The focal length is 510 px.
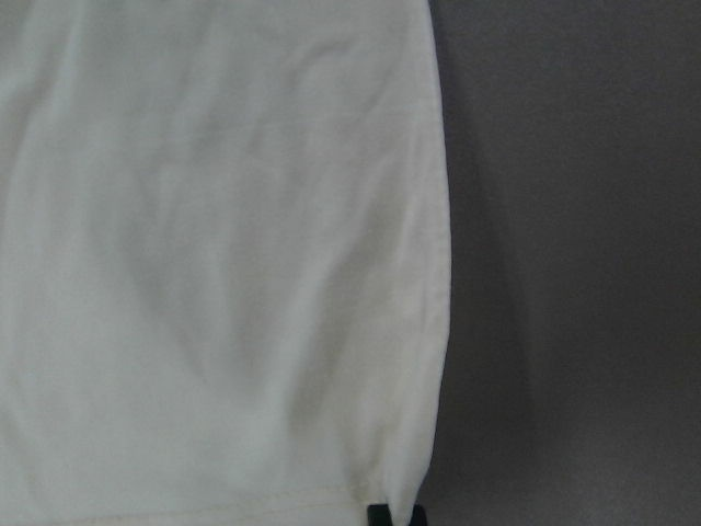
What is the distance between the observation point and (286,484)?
168mm

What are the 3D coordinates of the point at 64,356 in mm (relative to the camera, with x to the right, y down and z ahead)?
(-97, 32, 170)

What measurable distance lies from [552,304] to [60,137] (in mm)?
160

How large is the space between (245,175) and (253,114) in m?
0.02

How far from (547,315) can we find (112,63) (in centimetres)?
15.3

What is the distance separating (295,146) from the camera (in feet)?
0.49

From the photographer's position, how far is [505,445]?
160 mm

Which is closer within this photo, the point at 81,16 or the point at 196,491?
the point at 81,16

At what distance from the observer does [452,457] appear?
0.16 m

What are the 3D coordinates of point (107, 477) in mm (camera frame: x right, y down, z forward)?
(-85, 76, 177)

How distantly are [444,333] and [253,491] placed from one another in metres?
0.08

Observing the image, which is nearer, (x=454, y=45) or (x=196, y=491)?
(x=454, y=45)

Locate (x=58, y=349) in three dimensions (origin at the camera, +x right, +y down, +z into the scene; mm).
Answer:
(-99, 29, 170)

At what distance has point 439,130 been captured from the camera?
147 millimetres

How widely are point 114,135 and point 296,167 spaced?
0.06 metres

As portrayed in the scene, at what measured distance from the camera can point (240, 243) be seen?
157 mm

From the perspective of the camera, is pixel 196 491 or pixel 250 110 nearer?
pixel 250 110

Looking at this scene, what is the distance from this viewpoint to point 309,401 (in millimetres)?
162

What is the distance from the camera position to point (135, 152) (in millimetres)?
157

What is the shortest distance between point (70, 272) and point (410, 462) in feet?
0.41

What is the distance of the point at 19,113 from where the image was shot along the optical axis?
0.522 ft
